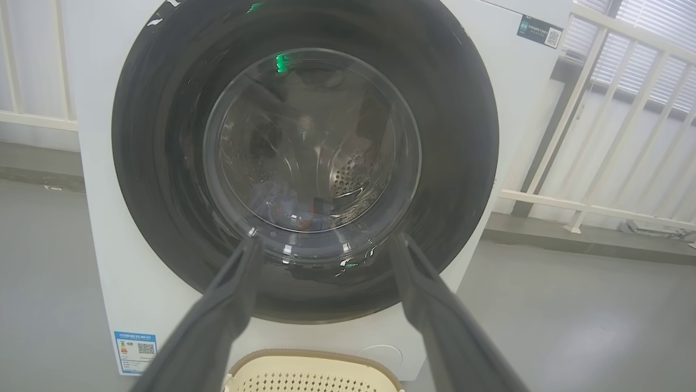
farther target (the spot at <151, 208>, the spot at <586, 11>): The spot at <586, 11>
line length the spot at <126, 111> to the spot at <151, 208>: 4.7 inches
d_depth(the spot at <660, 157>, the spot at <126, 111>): 35.2 inches
